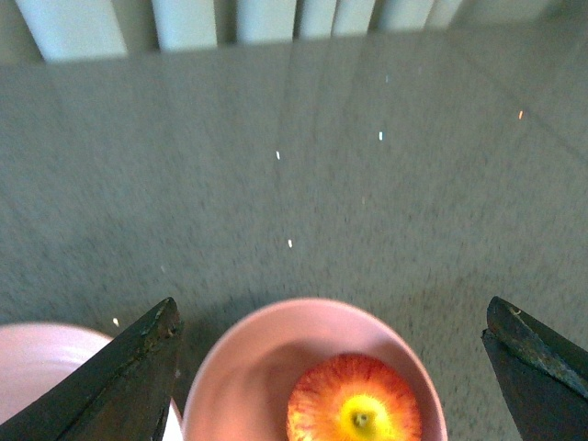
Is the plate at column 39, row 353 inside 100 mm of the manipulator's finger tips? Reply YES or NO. NO
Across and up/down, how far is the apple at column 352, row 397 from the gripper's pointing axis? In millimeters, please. right by 20 / down by 96
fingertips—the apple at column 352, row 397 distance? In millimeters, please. 105
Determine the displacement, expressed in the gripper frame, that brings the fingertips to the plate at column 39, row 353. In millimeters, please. left by 158 / down by 103 / forward by 71
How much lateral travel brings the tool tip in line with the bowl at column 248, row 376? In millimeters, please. left by 36
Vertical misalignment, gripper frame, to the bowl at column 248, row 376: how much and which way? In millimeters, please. down by 119
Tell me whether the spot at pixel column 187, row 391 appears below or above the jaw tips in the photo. below
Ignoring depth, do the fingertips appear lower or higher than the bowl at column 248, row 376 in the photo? higher
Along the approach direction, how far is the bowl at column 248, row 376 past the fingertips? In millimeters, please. 68
